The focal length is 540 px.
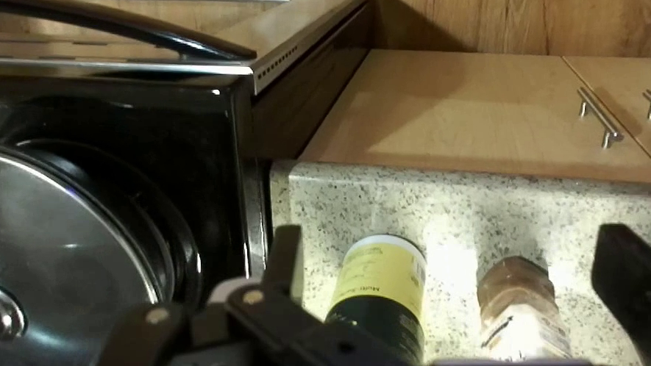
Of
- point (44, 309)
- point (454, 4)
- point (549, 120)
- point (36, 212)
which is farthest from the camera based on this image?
point (454, 4)

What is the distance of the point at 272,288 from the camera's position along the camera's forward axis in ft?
0.396

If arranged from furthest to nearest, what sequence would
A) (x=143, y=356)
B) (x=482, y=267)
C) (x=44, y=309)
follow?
(x=482, y=267) → (x=44, y=309) → (x=143, y=356)

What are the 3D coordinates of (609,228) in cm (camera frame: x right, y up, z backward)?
(8.1, -1.3, -15.0)

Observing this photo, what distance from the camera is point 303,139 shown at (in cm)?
63.9

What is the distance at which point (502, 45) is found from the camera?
1.216 m

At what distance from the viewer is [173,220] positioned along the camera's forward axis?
485 mm

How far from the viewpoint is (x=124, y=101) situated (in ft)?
1.461

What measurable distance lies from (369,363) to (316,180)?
41.9 centimetres

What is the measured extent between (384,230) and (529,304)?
0.486 ft

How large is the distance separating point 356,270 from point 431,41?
90.8 cm

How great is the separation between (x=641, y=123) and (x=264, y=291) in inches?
29.09

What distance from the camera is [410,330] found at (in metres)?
0.401

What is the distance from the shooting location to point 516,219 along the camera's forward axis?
48.0cm

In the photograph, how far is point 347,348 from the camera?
91mm

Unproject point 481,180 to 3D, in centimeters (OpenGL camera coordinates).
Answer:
(14.0, 0.2, -47.9)

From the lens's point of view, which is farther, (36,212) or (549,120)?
(549,120)

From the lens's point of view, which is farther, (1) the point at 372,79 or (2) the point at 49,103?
(1) the point at 372,79

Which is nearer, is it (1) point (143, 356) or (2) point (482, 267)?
(1) point (143, 356)

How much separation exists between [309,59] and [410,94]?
0.799 ft

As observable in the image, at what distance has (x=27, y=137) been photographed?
1.592ft

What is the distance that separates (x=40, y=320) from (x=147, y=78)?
0.222 meters

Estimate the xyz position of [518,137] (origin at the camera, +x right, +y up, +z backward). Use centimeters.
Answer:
(24.2, 5.8, -66.5)
